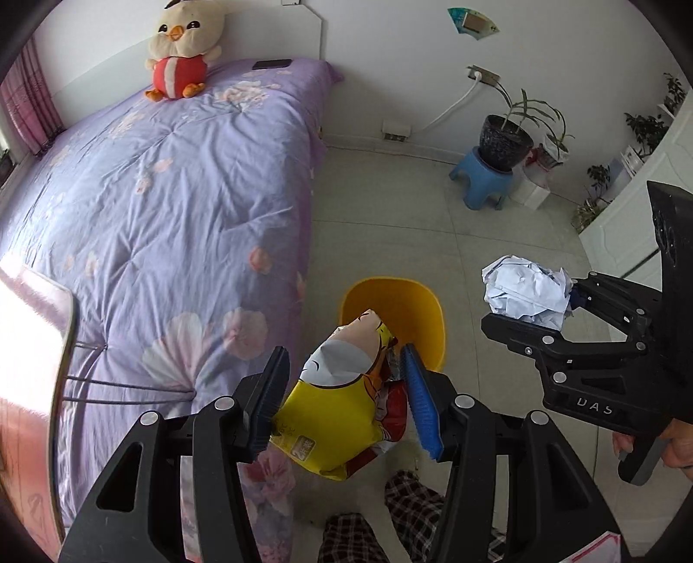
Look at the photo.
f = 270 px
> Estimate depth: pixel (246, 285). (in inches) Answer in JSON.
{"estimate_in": 14.9}
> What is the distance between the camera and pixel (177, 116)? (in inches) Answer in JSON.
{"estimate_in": 25.8}
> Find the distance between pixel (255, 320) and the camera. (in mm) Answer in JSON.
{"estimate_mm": 369}
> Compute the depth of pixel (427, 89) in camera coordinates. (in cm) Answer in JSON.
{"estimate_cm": 94.5}
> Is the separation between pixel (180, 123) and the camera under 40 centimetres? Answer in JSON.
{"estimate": false}
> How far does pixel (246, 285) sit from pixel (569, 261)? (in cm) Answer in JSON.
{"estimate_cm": 162.4}
